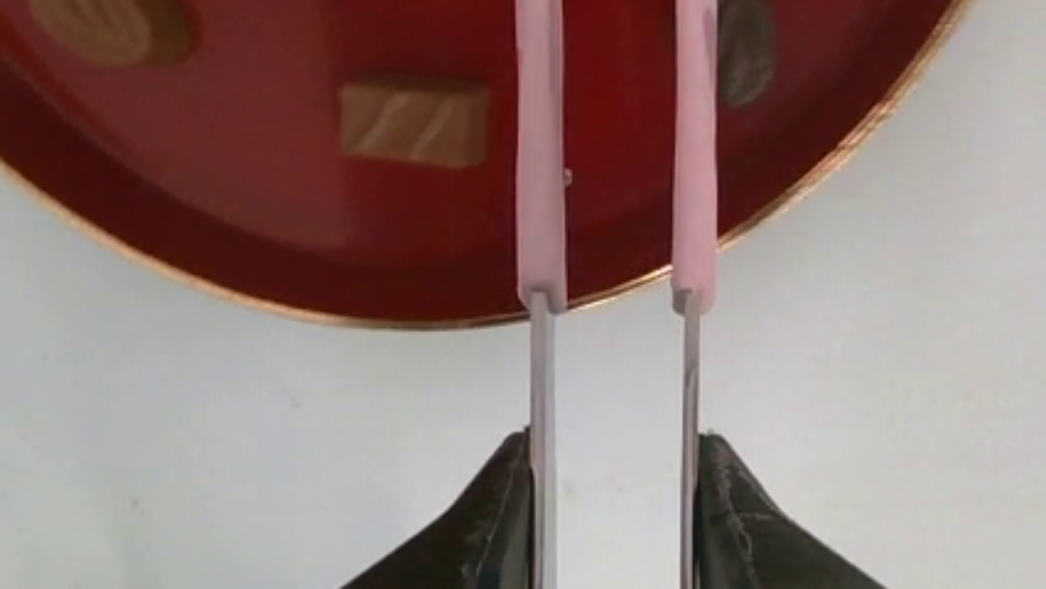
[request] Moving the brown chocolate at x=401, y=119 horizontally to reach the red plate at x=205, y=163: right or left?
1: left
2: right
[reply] 1
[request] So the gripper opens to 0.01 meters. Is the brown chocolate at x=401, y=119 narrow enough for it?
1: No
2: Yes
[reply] 1
